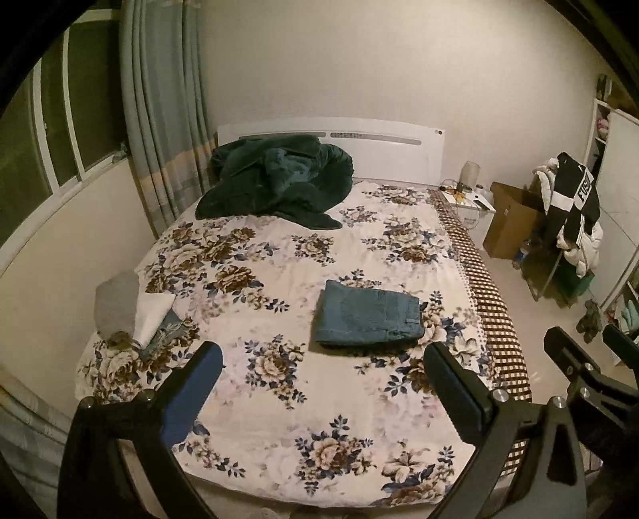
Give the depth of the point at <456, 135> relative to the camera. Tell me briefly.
The point at <456, 135> sits about 1.55 m away.
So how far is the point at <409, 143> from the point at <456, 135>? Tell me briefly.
0.43 m or so.
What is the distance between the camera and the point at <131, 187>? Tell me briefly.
Its depth is about 1.08 m.
